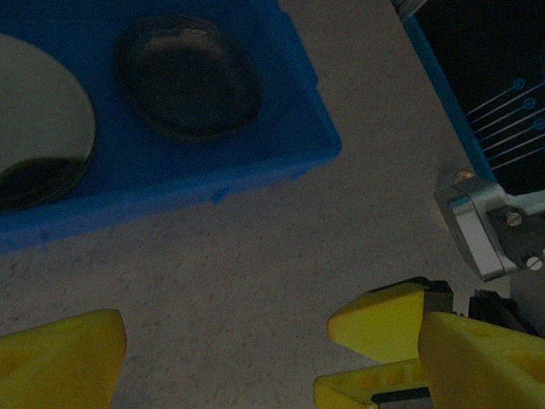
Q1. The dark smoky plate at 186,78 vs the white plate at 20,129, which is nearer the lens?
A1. The white plate

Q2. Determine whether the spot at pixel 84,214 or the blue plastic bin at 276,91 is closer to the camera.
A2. The spot at pixel 84,214

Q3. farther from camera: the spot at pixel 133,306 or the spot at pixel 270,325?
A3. The spot at pixel 270,325

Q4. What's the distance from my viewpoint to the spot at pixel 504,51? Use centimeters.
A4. 58.6 centimetres

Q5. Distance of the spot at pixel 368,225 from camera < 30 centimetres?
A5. No

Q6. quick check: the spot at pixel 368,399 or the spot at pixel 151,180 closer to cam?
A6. The spot at pixel 368,399

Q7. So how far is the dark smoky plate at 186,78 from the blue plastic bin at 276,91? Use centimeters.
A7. 9.6 centimetres

